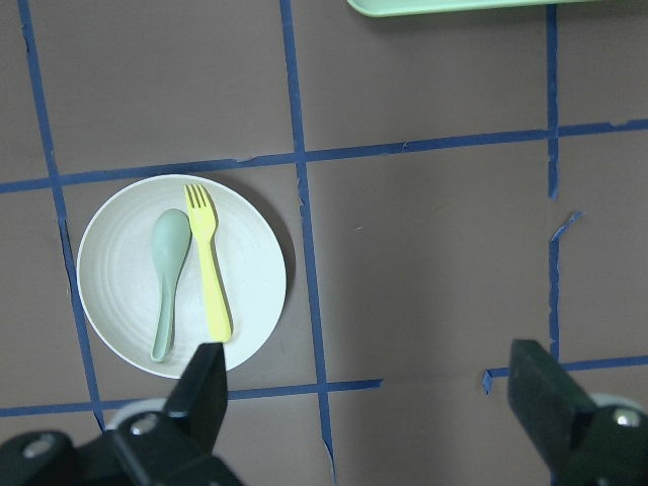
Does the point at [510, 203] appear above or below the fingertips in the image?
above
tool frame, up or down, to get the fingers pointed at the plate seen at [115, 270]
down
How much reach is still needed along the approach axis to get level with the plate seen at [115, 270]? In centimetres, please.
about 29.5 centimetres
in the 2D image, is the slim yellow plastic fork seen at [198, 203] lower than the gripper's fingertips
nope
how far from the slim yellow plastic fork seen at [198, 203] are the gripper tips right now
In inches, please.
about 12.9 inches
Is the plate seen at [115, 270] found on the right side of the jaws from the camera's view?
nope
